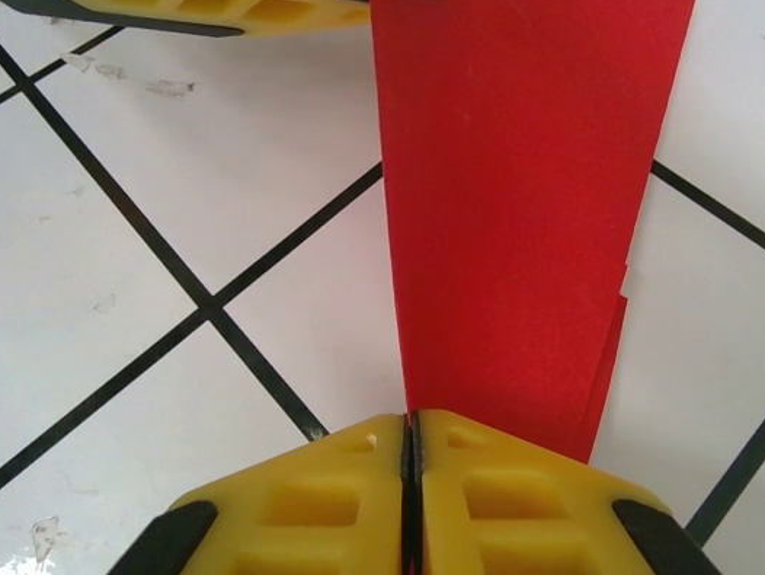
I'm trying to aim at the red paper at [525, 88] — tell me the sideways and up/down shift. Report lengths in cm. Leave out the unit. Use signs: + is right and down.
2.7, -4.2

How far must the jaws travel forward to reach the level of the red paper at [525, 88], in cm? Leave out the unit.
6.9

